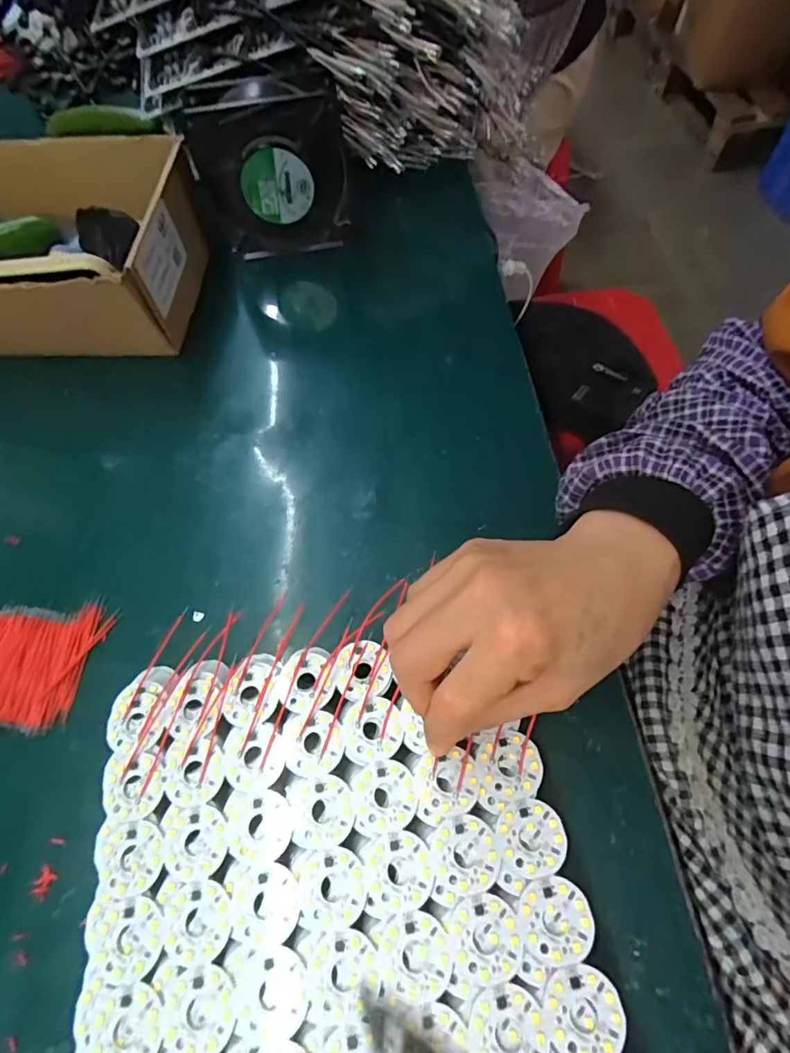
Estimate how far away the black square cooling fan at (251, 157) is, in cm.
43.7
